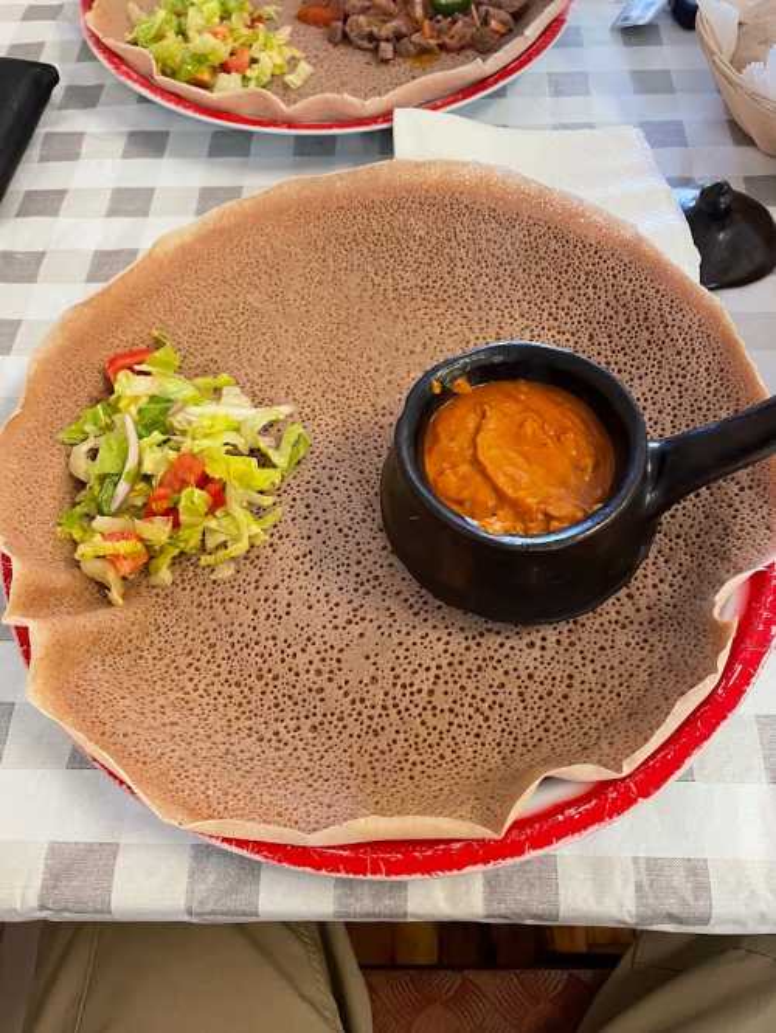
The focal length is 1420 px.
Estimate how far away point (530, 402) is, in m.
0.636
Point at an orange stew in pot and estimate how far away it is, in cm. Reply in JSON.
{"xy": [519, 456], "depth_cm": 62.5}
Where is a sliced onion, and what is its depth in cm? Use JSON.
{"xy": [128, 466], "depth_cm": 66.4}
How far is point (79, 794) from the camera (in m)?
0.640
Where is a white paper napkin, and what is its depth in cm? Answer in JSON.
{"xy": [564, 168], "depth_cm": 83.3}
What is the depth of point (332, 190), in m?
0.760
